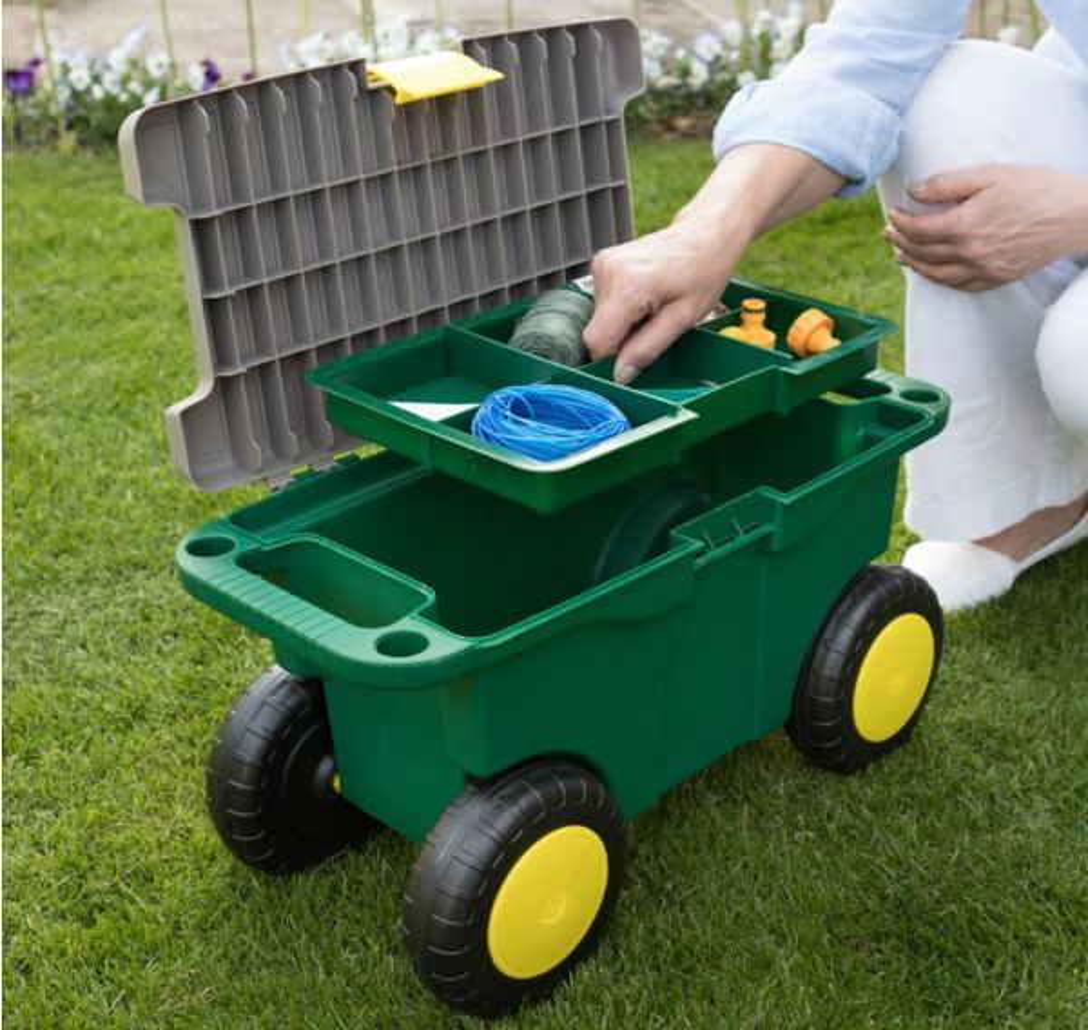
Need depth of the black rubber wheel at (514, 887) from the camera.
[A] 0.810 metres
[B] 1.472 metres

[B] 1.472 metres

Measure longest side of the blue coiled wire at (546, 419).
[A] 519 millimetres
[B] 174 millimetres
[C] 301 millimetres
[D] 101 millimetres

[D] 101 millimetres

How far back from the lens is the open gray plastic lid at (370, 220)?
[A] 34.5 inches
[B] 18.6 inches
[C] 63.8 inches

[C] 63.8 inches

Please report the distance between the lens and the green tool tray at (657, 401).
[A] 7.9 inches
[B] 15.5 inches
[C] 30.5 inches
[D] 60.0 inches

[D] 60.0 inches

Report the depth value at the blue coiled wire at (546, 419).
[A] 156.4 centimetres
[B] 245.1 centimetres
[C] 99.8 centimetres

[A] 156.4 centimetres

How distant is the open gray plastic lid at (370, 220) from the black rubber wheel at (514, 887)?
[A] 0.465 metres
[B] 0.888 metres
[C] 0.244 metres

[A] 0.465 metres

